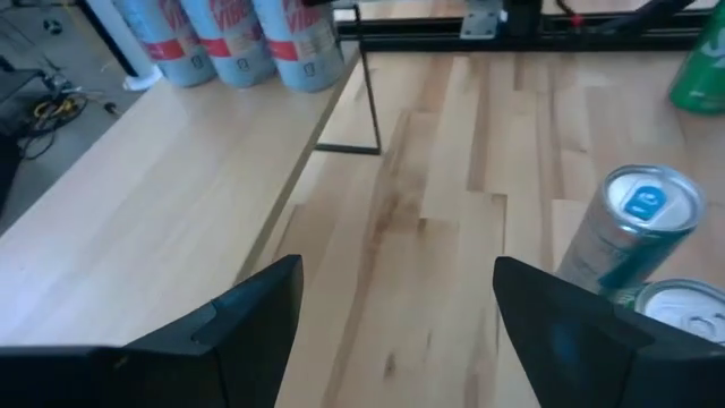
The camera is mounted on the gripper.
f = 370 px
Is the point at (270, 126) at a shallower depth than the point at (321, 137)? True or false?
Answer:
True.
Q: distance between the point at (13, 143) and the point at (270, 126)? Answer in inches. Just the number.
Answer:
102.9
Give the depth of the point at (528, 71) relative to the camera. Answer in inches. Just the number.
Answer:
20.1
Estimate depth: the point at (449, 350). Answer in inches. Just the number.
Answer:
12.0
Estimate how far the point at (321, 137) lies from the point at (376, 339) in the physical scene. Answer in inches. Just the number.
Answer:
11.0
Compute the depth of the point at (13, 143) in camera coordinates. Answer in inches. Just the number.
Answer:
80.6
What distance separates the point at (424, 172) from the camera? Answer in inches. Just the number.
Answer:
16.9
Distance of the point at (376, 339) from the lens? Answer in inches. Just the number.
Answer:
12.6
